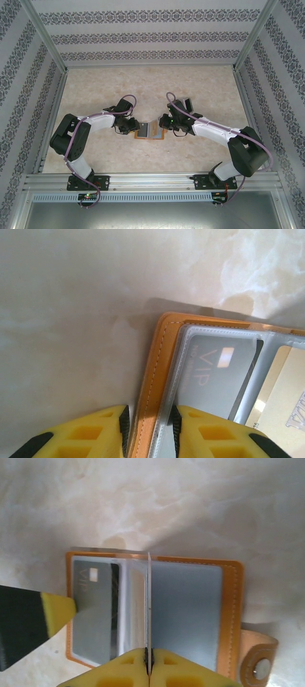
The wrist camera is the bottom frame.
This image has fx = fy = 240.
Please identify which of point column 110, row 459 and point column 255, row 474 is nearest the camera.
point column 255, row 474
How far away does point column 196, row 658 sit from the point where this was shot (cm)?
15
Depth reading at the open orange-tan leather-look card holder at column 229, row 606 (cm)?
14
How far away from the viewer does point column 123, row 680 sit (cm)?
7
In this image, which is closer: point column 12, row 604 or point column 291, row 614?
point column 291, row 614
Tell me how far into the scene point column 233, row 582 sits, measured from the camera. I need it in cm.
14
